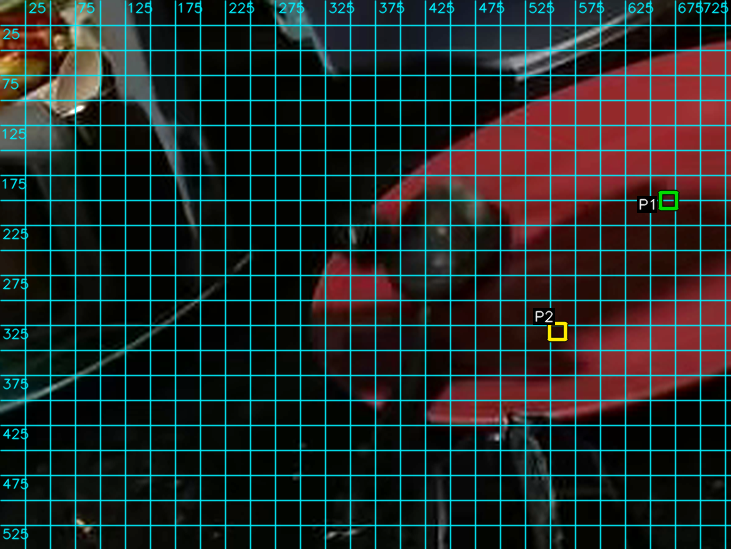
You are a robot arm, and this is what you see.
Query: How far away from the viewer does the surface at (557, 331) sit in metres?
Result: 0.293 m
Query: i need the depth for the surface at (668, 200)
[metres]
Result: 0.332 m
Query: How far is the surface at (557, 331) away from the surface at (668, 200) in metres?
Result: 0.073 m
